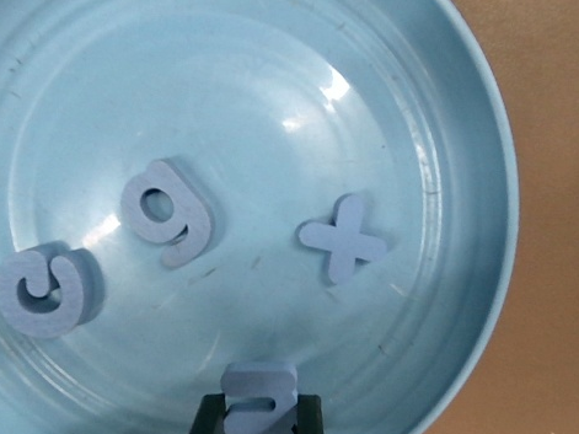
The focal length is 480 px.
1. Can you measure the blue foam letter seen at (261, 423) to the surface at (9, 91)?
~13.4 cm.
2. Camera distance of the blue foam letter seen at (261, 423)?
~14.2 cm.
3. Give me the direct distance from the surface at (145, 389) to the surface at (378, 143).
~12.1 cm.
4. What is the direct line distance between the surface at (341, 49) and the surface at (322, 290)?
~8.1 cm.
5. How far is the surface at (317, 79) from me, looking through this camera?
~16.1 cm.
